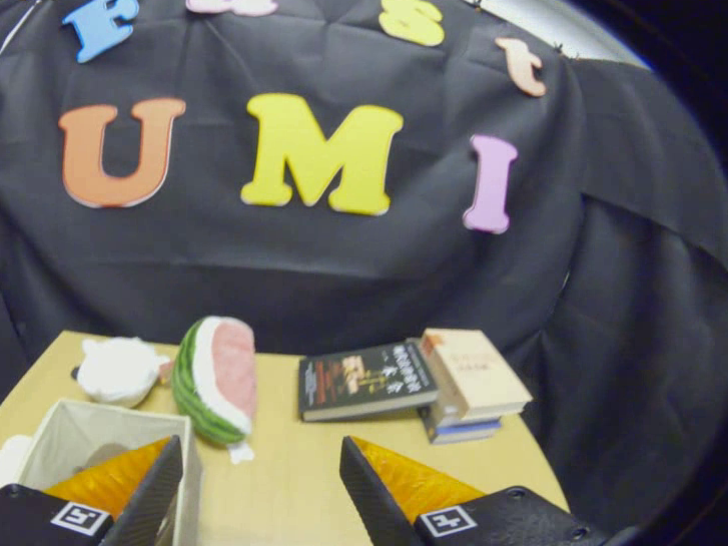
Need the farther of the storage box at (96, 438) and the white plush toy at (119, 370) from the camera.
The white plush toy.

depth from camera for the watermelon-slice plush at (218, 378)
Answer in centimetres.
45.0 cm.

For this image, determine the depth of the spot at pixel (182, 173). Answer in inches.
25.2 in.

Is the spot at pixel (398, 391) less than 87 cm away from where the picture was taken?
Yes.

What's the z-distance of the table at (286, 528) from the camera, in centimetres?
30.7 cm.

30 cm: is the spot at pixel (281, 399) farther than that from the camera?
Yes.

